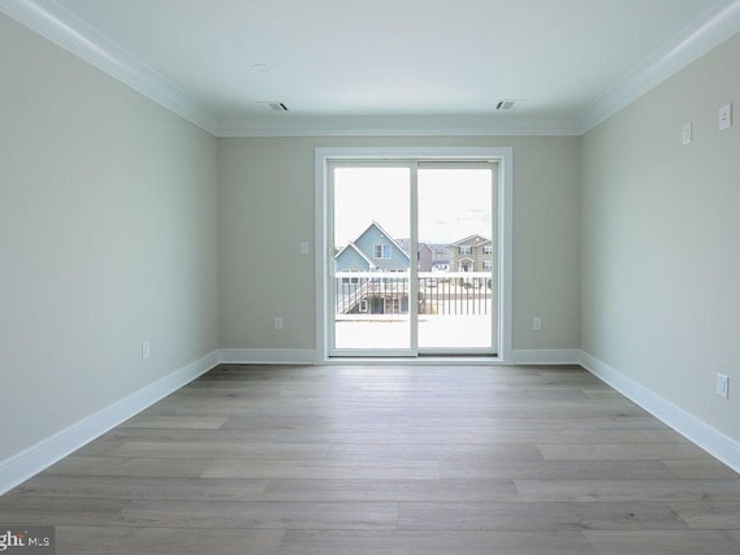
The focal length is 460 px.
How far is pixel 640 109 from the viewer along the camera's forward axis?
334 cm

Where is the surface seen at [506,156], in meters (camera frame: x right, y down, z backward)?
(1.34, -1.19, -4.49)

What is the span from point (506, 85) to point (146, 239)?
295 cm

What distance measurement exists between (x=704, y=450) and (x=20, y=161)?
3.93m

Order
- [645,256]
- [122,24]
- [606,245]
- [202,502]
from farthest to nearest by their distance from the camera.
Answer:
[606,245] > [645,256] > [122,24] > [202,502]

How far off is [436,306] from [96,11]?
3.67m

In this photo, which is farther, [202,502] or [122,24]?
[122,24]

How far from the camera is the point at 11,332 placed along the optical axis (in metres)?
2.25

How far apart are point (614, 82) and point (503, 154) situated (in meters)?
1.18

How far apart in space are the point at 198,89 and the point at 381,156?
68.7 inches

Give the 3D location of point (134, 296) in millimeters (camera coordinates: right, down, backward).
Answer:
(-1645, 137, -3264)

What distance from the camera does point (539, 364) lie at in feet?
14.9

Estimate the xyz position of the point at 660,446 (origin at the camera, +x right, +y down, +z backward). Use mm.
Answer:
(1677, 977, -2622)

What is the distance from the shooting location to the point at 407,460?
2.49m

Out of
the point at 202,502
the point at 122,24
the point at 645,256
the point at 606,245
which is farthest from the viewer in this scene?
the point at 606,245

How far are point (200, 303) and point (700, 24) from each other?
165 inches

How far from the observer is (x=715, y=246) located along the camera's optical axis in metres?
2.51

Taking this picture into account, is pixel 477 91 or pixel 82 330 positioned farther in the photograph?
pixel 477 91

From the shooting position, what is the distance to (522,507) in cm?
202

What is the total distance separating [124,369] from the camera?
124 inches

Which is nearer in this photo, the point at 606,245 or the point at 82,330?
the point at 82,330

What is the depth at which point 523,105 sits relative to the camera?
13.3 feet

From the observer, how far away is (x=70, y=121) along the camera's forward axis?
8.71 ft
